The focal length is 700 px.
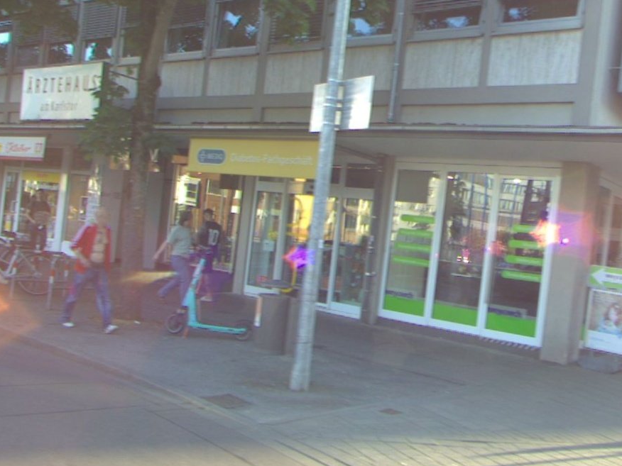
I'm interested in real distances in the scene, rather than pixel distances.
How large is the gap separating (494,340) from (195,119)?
899 cm

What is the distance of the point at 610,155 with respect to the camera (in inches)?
372

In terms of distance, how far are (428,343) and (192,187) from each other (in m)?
9.18

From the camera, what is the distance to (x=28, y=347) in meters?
8.58

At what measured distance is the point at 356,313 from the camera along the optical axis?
13237 millimetres

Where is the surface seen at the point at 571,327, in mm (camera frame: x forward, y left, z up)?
(10295, -4001, -1391)

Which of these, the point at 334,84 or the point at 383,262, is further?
the point at 383,262

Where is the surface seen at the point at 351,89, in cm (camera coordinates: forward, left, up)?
(729, -43, 142)

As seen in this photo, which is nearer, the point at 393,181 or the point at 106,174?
the point at 393,181

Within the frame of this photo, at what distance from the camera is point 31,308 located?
1109 cm

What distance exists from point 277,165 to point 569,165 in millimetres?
4985

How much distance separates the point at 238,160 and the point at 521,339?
235 inches

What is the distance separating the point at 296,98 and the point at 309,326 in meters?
8.17

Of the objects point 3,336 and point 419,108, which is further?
point 419,108

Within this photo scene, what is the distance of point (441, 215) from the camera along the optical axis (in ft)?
39.7

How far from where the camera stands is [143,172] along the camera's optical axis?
10496 millimetres

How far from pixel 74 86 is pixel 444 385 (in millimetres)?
11971

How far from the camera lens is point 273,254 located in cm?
1581

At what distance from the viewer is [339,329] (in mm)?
11862

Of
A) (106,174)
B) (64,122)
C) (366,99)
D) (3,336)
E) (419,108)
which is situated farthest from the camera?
(106,174)

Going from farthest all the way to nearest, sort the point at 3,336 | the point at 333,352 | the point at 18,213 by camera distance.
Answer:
the point at 18,213 > the point at 333,352 > the point at 3,336

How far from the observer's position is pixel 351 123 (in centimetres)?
728

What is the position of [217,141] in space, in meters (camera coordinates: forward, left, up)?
(13.65, 1.72, 1.66)
